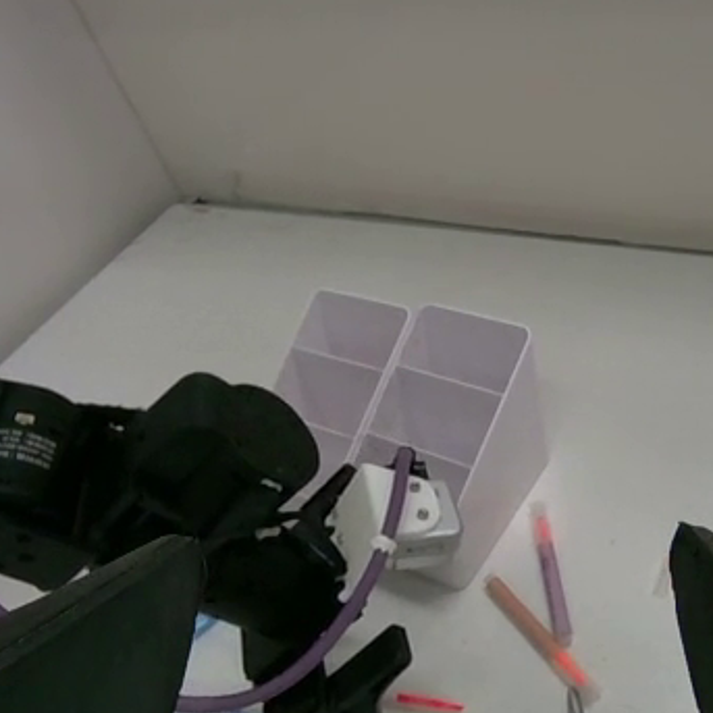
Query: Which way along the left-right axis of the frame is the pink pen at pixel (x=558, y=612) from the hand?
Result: Right
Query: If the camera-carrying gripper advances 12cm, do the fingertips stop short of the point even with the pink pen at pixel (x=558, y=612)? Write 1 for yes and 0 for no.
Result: 1
